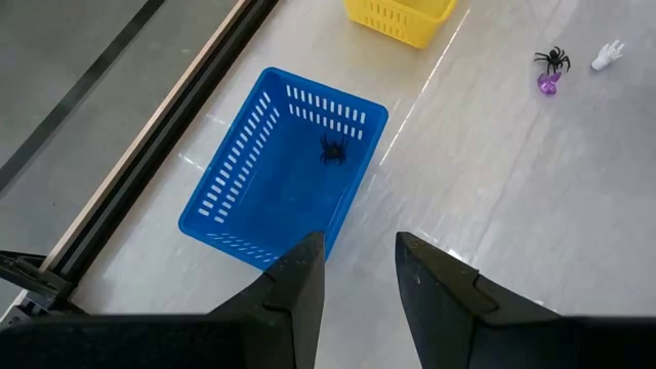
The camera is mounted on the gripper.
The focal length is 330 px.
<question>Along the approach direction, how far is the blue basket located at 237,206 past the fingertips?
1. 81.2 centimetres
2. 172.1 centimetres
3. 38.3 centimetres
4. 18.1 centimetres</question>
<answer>4</answer>
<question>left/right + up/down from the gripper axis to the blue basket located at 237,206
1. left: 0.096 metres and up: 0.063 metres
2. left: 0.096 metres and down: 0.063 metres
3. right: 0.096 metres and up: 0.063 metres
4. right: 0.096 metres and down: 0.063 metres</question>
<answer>2</answer>
